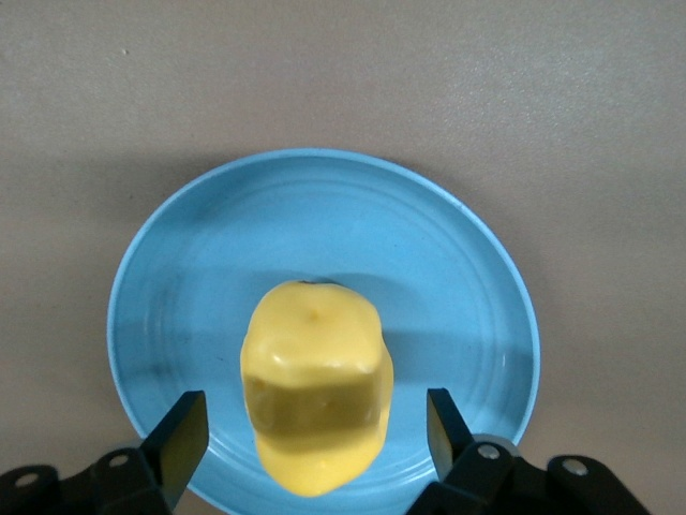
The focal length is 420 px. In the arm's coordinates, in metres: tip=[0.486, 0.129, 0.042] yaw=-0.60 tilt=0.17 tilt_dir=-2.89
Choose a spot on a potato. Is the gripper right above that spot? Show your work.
Potato: at (316, 387)
Spot straight below the gripper: (318, 410)
Gap right in the image ~ 0.001 m
Gap up in the image ~ 0.011 m
Image right, in the arm's axes = (cos(yaw), sin(yaw)) = (cos(-0.60), sin(-0.60)) = (0.825, -0.565)
Image up, in the arm's axes = (-sin(yaw), cos(yaw)) = (0.565, 0.825)
Move = gap right * image right + gap up * image up = 0.001 * (0.825, -0.565) + 0.011 * (0.565, 0.825) = (0.007, 0.009) m
Goal = tip + move = (0.486, 0.129) + (0.007, 0.009) = (0.493, 0.138) m
Length of the move = sqrt(0.007**2 + 0.009**2) = 0.011 m
Lined up (within 0.02 m)? 0.011 < 0.02, so yes
